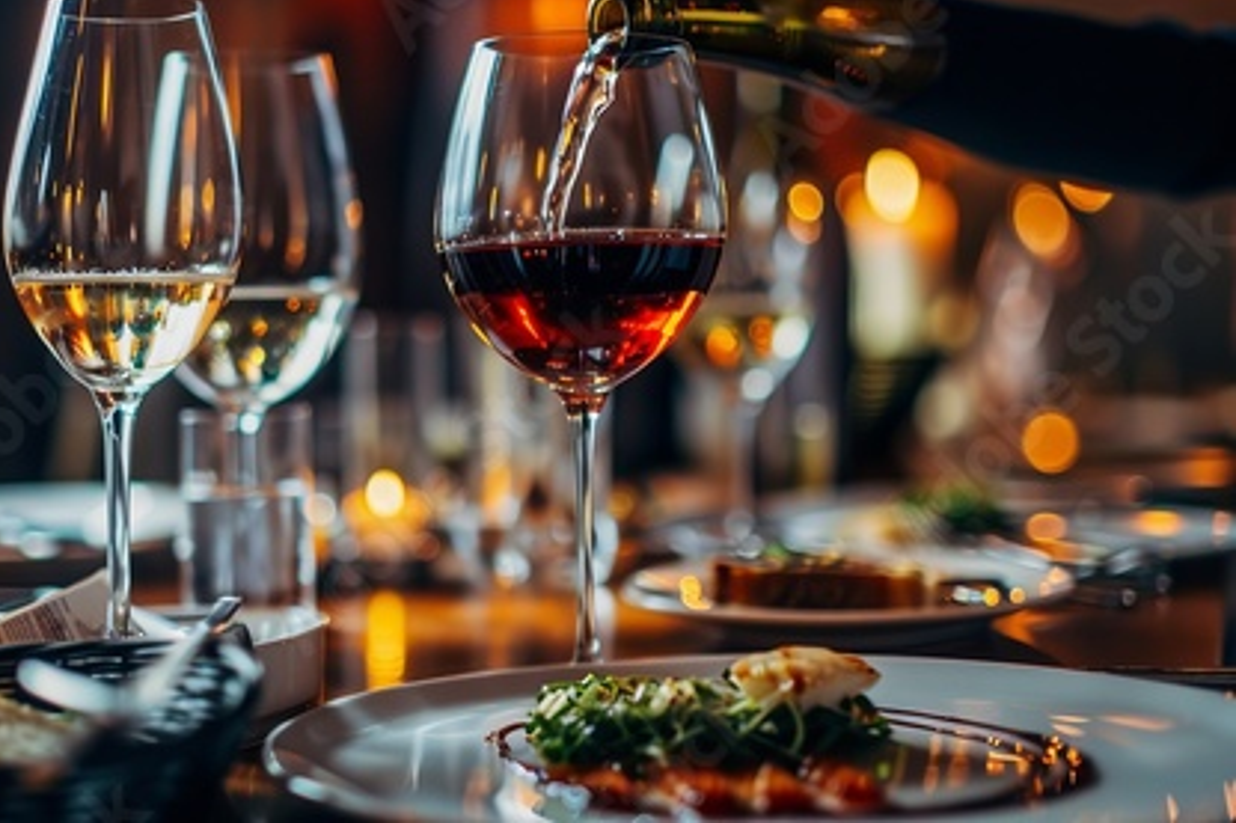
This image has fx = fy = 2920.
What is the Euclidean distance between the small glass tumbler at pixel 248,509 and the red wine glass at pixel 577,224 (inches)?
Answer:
10.4 inches
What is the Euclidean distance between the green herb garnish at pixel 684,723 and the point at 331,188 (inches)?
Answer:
21.7 inches
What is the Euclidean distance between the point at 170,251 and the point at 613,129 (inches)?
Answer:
7.5 inches
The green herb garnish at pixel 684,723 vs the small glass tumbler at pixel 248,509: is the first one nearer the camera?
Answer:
yes
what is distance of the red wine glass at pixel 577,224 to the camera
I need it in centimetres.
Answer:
117.2 centimetres
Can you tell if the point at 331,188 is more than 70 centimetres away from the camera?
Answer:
yes
